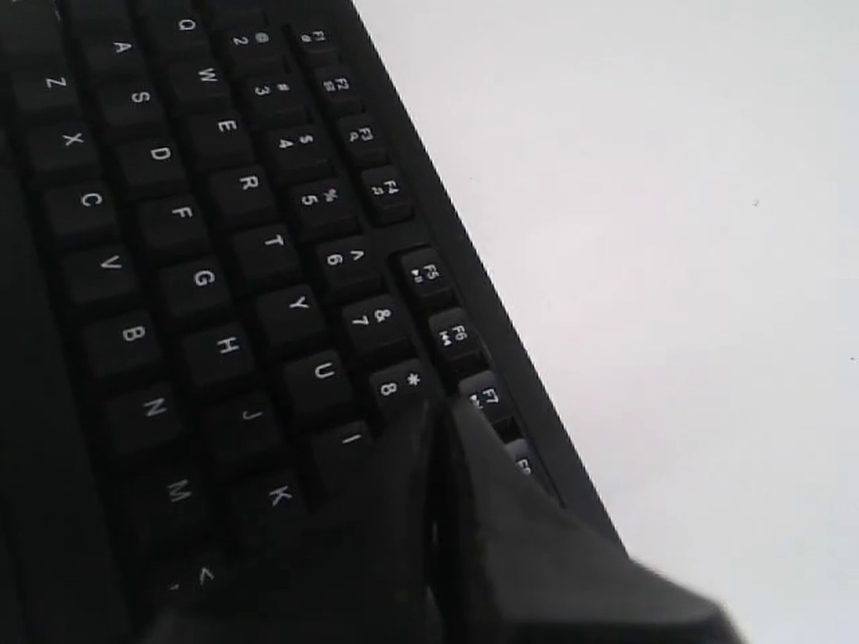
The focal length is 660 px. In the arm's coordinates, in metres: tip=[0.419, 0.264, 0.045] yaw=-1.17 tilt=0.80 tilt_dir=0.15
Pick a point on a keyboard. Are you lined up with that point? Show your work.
Keyboard: at (243, 274)
Where the gripper would land if lowered straight down: (390, 502)
Offset right in the image ≈ -0.039 m
Offset up in the image ≈ 0.054 m
Image right, in the arm's axes = (cos(yaw), sin(yaw)) = (cos(-1.17), sin(-1.17)) = (0.390, -0.921)
Image up, in the arm's axes = (-sin(yaw), cos(yaw)) = (0.921, 0.390)
Move = offset right · image right + offset up · image up = -0.039 · (0.390, -0.921) + 0.054 · (0.921, 0.390) = (0.035, 0.057) m
Target = tip + move = (0.419, 0.264) + (0.035, 0.057) = (0.454, 0.321) m
Length of the move = √(0.035² + 0.057²) = 0.067 m
Lined up (within 0.02 m)? 0.067 ≥ 0.02, so no
